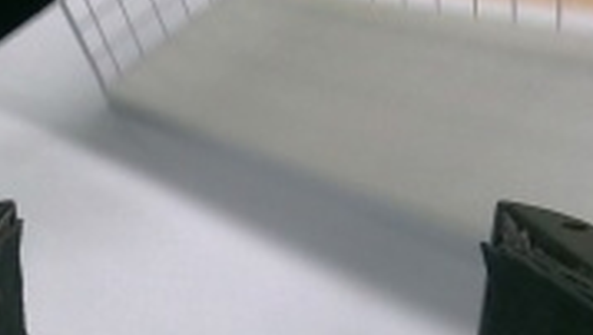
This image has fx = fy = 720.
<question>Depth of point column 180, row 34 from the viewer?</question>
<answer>0.542 m.</answer>
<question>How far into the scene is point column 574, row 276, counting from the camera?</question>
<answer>0.088 m.</answer>
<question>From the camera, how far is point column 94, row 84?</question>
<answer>0.539 m.</answer>
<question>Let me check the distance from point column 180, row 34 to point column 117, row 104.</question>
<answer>0.077 m.</answer>
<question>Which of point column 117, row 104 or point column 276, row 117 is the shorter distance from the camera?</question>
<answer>Point column 276, row 117.</answer>
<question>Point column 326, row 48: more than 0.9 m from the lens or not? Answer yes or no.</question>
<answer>No.</answer>
